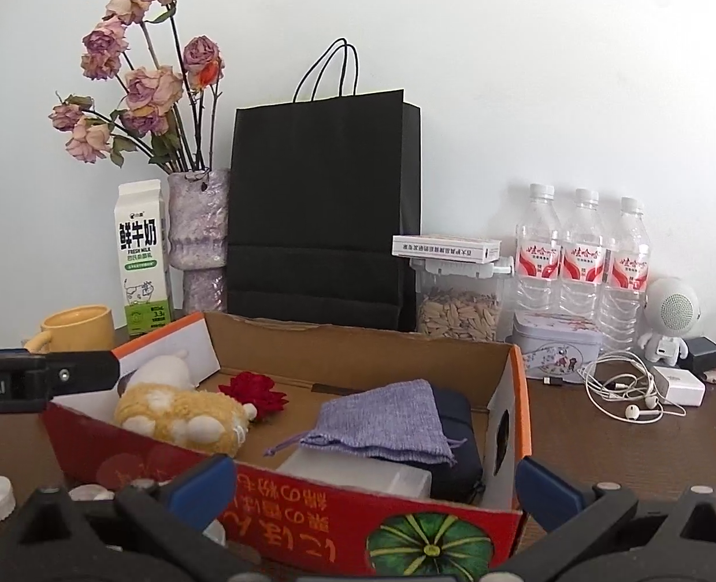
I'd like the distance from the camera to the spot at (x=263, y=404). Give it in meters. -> 0.356 m.
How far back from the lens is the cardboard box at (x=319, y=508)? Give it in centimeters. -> 17.8 cm.
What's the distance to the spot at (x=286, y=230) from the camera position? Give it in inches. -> 22.2 in.
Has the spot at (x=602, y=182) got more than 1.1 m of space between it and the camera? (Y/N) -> N.
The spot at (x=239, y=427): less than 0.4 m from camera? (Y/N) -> Y.
